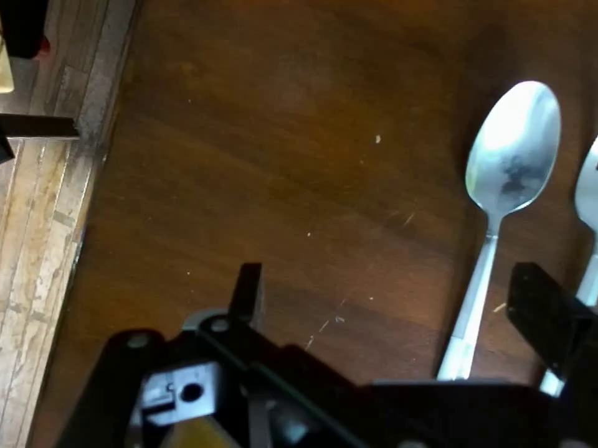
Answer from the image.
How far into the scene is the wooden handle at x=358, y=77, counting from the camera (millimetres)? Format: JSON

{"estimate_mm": null}

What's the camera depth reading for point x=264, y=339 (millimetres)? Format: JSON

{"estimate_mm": 106}

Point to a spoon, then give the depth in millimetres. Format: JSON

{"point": [513, 147], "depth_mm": 192}

